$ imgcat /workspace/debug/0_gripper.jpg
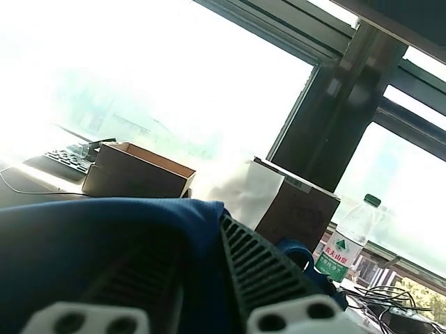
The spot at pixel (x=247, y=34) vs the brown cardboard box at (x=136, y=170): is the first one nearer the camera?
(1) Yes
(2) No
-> 2
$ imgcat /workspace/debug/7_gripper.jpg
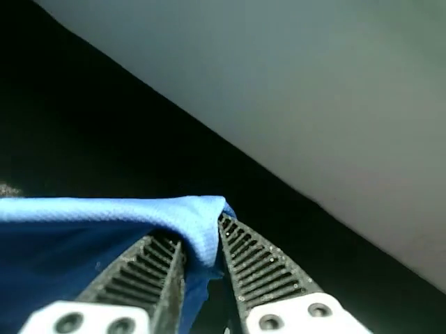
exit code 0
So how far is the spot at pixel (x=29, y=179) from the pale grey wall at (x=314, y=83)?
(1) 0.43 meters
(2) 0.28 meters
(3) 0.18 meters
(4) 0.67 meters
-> 2
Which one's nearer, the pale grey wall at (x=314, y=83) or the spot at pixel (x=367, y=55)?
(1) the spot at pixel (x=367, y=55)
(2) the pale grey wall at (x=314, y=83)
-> 1
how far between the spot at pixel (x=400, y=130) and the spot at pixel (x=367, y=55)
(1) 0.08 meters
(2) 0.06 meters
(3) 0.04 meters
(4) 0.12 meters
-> 1
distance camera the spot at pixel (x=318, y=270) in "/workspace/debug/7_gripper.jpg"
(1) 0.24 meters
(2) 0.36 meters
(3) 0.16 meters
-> 2
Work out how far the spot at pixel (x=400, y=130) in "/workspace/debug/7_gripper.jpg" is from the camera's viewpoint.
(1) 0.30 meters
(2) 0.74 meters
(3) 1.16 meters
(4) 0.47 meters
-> 1
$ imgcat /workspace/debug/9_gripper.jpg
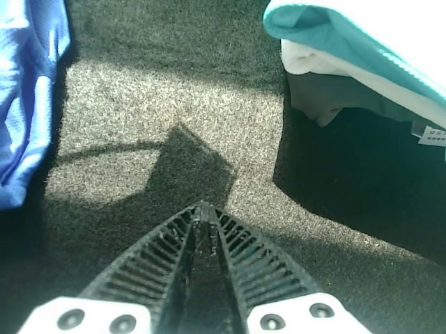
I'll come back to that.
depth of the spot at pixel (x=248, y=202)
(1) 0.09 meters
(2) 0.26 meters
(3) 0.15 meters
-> 3
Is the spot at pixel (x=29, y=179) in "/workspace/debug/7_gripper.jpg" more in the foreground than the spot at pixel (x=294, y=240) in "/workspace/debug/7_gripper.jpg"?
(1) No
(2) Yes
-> 2
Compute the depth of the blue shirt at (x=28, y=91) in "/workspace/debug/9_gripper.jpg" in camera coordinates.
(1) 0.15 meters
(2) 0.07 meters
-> 1
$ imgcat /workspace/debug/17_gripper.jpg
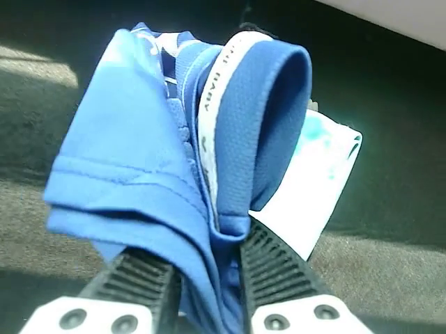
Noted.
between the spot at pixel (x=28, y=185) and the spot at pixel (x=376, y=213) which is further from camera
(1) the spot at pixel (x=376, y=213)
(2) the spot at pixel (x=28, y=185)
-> 1
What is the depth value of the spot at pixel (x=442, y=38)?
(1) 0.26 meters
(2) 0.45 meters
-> 2
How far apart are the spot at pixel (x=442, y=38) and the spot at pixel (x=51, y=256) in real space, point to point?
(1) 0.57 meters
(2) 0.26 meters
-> 1
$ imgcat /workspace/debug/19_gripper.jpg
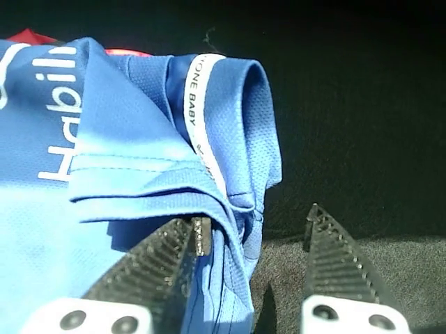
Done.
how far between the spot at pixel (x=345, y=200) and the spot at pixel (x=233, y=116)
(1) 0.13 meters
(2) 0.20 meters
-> 2
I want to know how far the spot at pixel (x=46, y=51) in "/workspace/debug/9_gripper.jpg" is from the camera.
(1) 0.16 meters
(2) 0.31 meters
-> 1
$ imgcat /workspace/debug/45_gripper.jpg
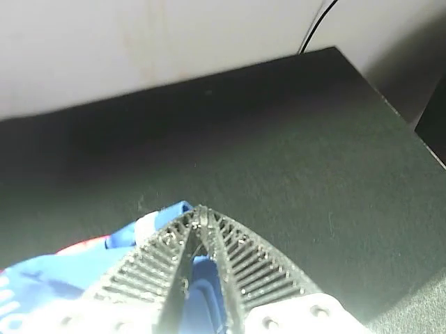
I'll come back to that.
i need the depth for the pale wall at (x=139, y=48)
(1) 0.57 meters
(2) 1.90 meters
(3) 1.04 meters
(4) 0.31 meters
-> 4
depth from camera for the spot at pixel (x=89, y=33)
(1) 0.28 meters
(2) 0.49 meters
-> 1
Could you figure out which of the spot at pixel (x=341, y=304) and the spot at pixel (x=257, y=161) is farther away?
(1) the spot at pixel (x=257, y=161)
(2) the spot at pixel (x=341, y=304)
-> 1
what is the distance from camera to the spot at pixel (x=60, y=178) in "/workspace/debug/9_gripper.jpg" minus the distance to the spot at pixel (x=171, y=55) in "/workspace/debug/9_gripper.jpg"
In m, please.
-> -0.02 meters.
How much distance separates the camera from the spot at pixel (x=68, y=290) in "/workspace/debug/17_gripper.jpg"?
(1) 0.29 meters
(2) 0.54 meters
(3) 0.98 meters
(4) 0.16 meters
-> 1
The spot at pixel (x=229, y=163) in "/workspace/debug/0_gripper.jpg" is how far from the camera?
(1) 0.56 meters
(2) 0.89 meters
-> 2
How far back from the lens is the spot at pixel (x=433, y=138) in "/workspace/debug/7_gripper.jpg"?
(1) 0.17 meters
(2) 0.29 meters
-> 2
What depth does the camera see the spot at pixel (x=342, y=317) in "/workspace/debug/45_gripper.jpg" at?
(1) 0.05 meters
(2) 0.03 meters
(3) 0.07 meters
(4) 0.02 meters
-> 3
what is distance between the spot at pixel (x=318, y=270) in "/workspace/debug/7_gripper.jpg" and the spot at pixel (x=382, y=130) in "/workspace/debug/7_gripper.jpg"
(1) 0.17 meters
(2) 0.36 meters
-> 1
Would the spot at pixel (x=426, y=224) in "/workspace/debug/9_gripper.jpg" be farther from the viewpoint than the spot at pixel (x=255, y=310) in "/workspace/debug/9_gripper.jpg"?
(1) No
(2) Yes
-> 2
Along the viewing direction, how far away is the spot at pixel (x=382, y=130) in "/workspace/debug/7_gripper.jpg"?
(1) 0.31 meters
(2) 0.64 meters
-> 1
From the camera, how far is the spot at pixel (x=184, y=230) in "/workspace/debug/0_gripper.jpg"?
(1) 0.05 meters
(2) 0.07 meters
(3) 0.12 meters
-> 3
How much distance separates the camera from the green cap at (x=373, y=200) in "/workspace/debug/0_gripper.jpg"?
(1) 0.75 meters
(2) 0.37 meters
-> 1
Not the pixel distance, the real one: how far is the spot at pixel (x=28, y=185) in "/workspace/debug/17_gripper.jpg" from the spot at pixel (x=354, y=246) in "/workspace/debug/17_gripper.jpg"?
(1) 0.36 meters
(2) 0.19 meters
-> 1
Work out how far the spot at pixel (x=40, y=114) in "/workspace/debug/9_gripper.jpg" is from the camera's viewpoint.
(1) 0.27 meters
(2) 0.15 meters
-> 2
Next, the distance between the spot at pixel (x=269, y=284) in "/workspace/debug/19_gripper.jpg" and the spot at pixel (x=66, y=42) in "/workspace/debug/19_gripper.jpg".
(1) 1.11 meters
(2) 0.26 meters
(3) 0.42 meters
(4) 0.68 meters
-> 2
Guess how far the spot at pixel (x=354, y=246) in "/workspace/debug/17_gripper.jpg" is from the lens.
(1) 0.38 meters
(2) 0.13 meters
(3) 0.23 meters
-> 1
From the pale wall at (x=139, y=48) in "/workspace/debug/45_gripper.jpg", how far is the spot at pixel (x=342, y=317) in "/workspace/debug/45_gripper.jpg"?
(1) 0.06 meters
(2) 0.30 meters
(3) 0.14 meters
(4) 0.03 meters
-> 2
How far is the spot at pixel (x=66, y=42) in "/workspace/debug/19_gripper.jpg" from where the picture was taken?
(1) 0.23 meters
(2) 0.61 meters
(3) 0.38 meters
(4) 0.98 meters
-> 1
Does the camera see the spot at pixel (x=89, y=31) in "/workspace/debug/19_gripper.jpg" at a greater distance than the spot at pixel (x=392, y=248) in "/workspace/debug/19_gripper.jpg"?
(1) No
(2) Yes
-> 1
